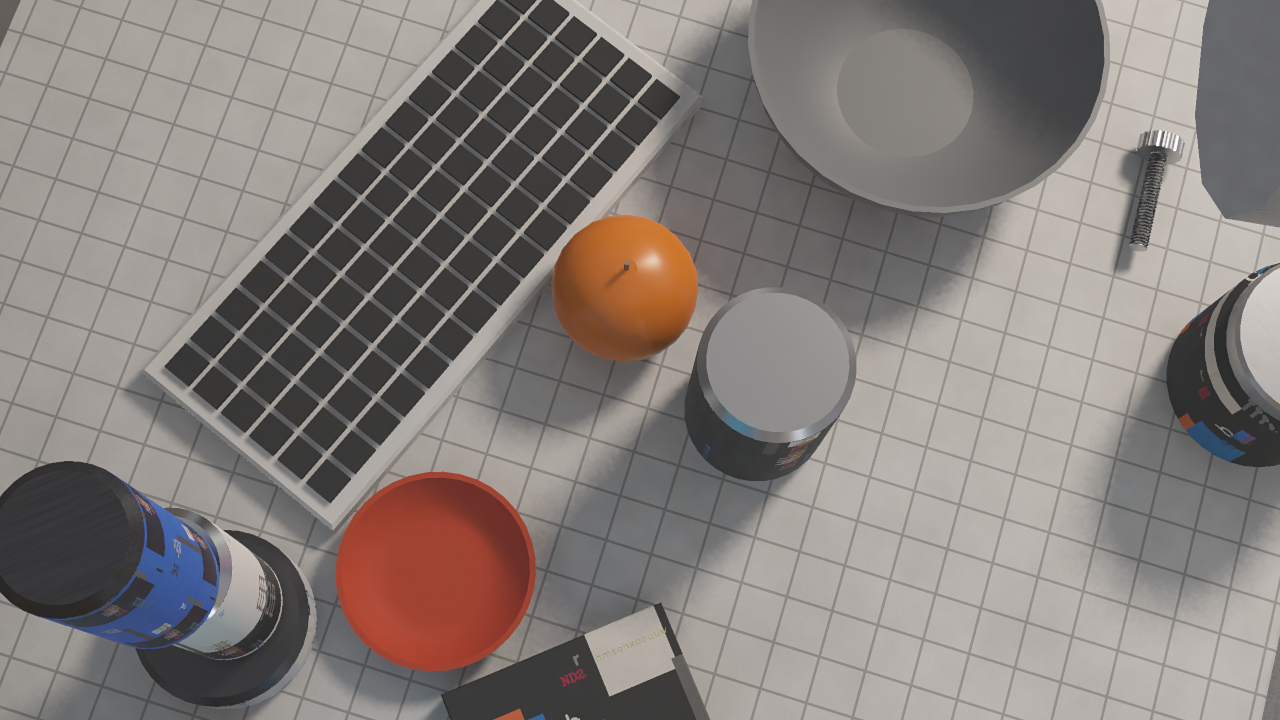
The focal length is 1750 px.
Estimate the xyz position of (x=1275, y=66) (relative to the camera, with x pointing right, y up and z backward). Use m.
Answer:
(0.115, 0.053, -0.316)

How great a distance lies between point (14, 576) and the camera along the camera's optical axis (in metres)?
0.577

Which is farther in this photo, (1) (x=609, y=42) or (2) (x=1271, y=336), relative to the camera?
(1) (x=609, y=42)

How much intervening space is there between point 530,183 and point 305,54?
14.8 centimetres

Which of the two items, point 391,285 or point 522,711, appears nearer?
point 522,711

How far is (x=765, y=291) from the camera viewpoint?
2.664ft

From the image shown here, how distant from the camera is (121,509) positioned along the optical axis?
0.583 meters

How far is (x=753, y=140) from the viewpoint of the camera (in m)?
0.946

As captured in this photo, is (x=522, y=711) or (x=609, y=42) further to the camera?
(x=609, y=42)

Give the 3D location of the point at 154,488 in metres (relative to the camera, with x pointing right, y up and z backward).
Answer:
(-0.247, -0.065, -0.889)

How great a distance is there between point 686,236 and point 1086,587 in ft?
0.904

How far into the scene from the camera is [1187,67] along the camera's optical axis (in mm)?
964

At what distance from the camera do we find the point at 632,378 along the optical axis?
35.88 inches

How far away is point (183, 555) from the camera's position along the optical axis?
64.4 cm

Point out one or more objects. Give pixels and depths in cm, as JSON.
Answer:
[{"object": "bowl", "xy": [930, 94], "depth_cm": 95.1}, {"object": "can", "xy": [103, 557], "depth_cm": 57.9}]

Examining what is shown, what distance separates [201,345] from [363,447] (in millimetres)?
99

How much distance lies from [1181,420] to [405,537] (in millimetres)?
404

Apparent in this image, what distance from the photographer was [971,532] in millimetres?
898
